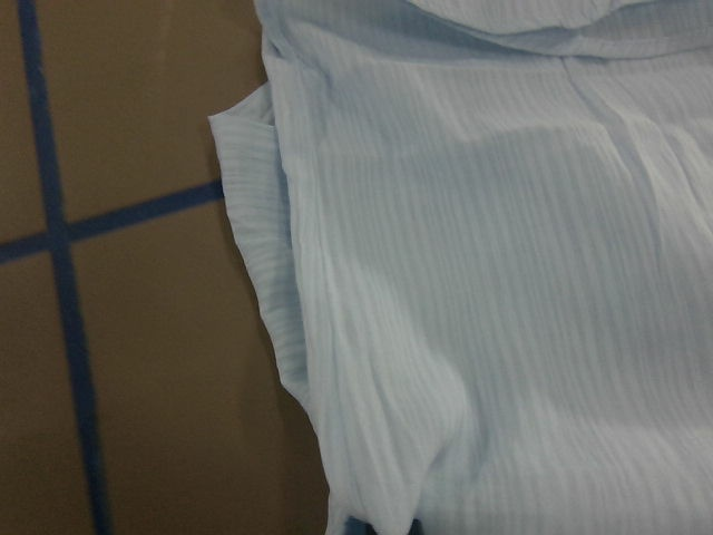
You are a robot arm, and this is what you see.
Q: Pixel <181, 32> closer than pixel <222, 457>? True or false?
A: false
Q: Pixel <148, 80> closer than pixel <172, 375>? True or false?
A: false
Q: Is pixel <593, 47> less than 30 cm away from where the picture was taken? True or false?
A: true
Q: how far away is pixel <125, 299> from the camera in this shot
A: 22.2 cm
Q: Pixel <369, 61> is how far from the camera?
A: 24.1 cm
